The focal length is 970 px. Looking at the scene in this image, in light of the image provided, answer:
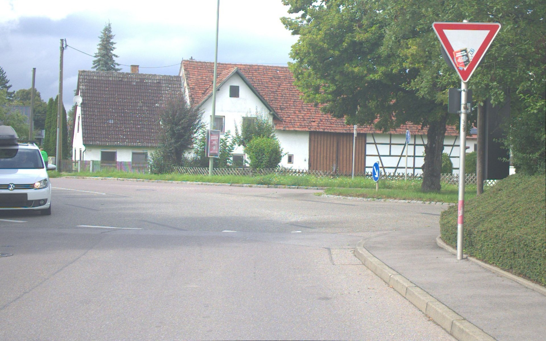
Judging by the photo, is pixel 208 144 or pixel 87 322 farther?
pixel 208 144

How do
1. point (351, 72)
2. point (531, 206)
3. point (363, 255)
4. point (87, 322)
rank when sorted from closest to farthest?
point (87, 322)
point (531, 206)
point (363, 255)
point (351, 72)

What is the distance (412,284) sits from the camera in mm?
10424

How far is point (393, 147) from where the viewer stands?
70795 millimetres

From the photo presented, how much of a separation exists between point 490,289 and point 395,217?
11.9 m

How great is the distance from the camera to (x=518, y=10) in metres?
13.3

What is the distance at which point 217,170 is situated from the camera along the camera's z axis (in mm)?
50553

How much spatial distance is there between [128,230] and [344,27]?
1316 cm

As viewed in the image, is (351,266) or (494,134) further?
(494,134)

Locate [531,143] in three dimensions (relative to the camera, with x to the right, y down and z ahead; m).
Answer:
(3.67, -0.33, 13.74)

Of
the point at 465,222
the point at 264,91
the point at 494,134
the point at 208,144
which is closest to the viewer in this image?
the point at 465,222

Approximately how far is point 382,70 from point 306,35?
10.2 feet

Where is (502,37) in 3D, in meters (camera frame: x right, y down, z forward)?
(2.87, -1.60, 12.07)

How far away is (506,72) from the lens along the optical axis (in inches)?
516

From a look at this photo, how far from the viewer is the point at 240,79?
221 ft

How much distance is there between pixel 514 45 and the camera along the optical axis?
12.7 meters

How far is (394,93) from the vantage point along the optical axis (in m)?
31.0

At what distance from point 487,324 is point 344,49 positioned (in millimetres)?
21773

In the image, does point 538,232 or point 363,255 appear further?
point 363,255

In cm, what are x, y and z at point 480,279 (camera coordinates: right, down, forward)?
(229, 122, 1066)

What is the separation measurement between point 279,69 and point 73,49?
57.7 feet

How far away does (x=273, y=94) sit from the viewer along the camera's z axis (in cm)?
7008

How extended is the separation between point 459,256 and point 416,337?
486 cm
